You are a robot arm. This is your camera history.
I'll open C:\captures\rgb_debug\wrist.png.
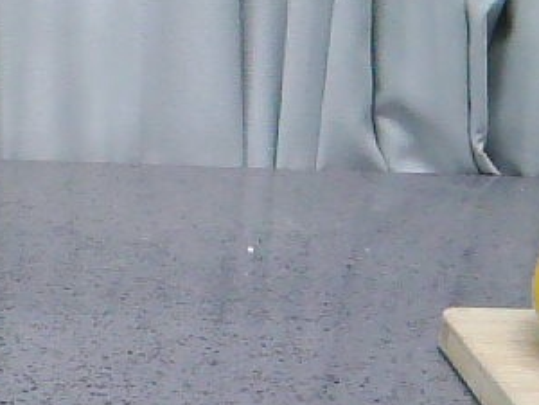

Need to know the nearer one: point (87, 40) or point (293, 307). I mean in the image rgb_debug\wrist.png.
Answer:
Point (293, 307)
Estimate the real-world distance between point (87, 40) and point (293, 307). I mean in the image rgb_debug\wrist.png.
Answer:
33.0cm
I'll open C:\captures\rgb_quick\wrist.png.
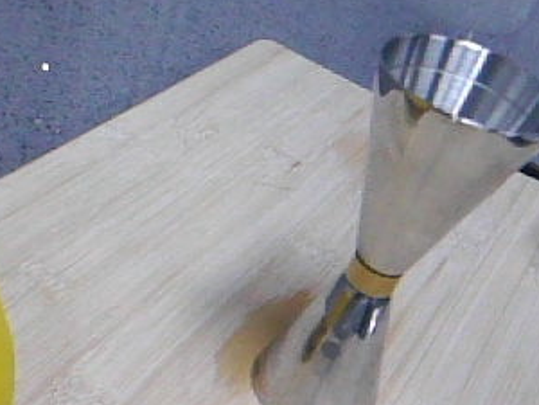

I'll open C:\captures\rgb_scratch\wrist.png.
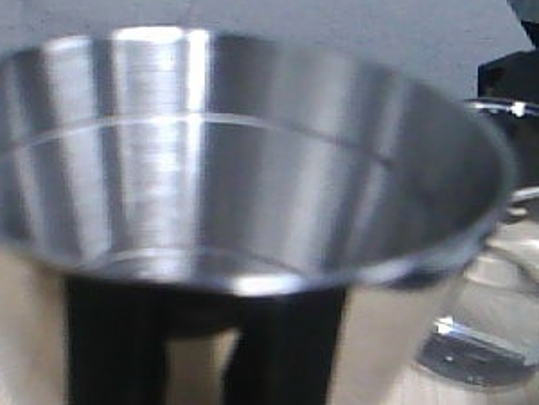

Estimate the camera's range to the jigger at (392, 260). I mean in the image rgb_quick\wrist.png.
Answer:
24.2cm
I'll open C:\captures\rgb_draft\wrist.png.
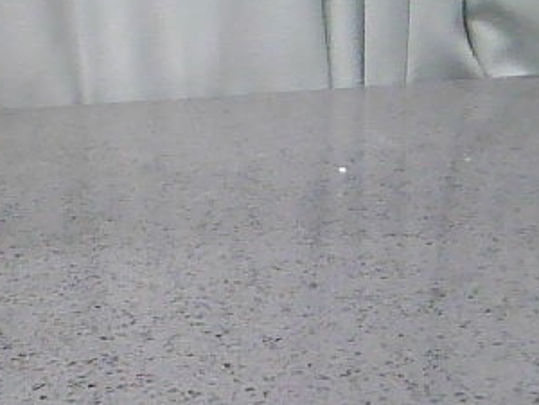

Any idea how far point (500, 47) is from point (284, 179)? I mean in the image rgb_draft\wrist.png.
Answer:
28.6cm
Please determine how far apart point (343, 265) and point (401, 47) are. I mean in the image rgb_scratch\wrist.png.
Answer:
44.3cm
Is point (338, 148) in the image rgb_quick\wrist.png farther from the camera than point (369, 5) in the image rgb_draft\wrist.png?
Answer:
No
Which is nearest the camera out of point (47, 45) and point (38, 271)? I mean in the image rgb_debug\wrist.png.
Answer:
Point (38, 271)
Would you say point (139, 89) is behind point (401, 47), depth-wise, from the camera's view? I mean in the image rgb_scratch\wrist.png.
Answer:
No
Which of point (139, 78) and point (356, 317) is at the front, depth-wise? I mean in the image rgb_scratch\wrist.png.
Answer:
Point (356, 317)
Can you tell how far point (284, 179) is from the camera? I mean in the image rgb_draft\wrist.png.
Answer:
50.5cm
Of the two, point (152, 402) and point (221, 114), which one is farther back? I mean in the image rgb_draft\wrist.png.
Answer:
Point (221, 114)
